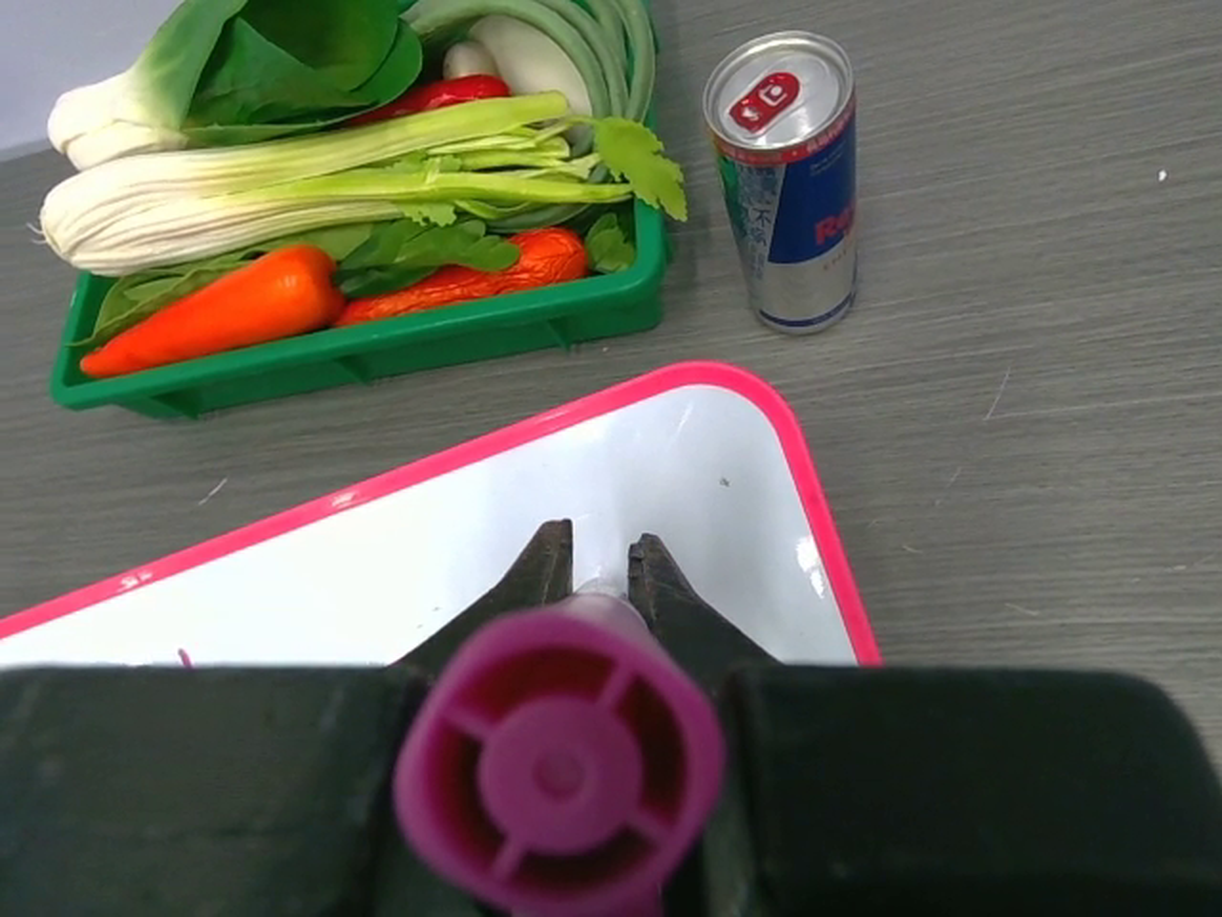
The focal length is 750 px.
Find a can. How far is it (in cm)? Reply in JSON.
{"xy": [783, 94], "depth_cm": 25.6}
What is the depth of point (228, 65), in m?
0.33
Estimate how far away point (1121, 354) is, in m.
0.32
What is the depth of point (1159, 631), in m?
0.28
